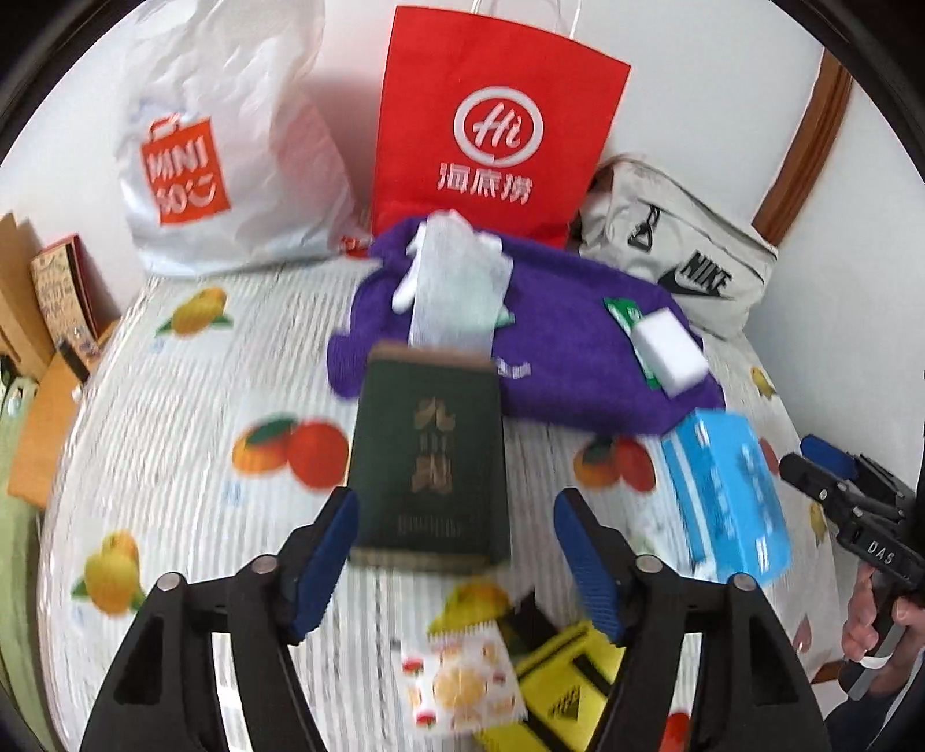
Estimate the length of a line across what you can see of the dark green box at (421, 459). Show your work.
Real size ≈ 7.7 cm
Endpoints: (349, 464), (504, 454)
Size in pixels = √((504 - 349)² + (464 - 454)²) = 155 px
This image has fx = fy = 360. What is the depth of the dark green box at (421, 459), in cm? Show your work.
Distance from the camera = focal length × real size / size in pixels = 360 × 7.7 / 155 = 17.9 cm
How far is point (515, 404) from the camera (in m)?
0.253
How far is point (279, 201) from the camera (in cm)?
23.9
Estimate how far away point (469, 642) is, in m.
0.170
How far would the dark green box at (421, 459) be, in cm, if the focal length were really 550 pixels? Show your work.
Distance from the camera = focal length × real size / size in pixels = 550 × 7.7 / 155 = 27.3 cm
